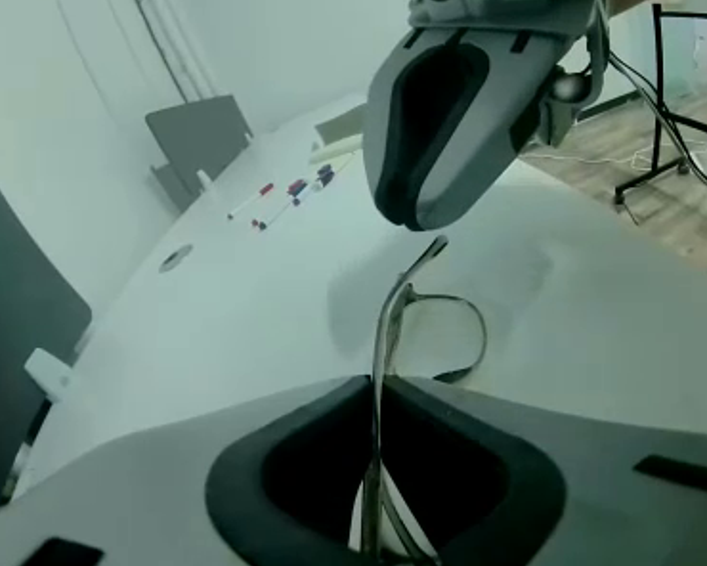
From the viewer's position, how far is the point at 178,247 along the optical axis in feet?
1.553

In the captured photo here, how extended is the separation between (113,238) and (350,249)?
58.2 centimetres

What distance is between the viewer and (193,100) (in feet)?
3.463

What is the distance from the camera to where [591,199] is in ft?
0.614

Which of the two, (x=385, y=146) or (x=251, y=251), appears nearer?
(x=385, y=146)

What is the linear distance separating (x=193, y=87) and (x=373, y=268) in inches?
53.73

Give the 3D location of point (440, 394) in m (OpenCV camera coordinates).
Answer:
(0.029, 0.038, 0.094)

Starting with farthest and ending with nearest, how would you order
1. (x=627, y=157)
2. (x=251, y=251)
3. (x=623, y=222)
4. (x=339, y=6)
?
(x=627, y=157) > (x=339, y=6) > (x=251, y=251) > (x=623, y=222)

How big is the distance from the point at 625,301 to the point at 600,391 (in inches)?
2.33

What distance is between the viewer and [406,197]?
0.115 meters

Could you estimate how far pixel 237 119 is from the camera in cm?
119.7

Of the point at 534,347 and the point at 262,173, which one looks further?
the point at 262,173

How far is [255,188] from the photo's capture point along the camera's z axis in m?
0.559

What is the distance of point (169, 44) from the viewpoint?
881 mm

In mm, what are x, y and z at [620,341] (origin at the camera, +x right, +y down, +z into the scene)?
(134, 35, 115)

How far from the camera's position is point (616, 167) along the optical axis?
47.32 inches

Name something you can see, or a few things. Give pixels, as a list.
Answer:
- glasses (419, 324)

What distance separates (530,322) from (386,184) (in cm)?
11.1
